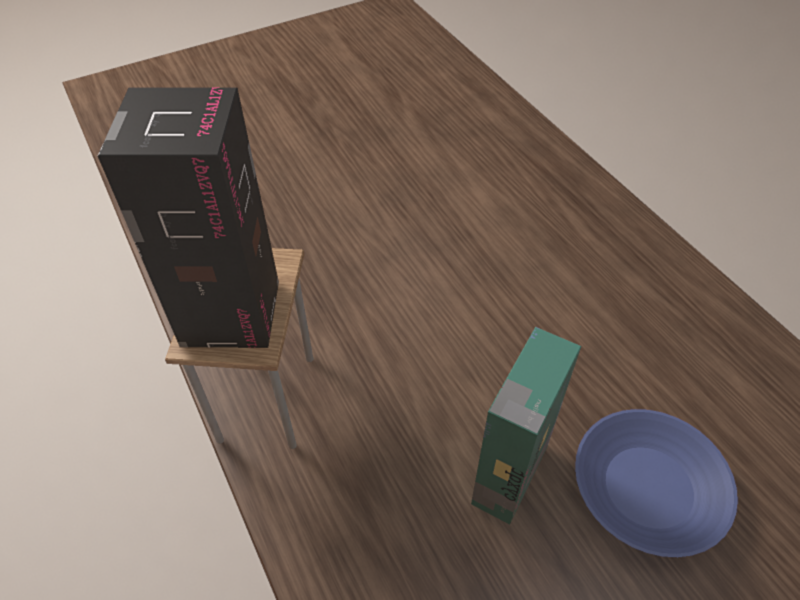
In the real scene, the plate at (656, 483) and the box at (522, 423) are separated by twenty-three centimetres, point to point.
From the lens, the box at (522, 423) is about fifty-one centimetres away.
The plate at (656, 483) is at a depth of sixty-six centimetres.
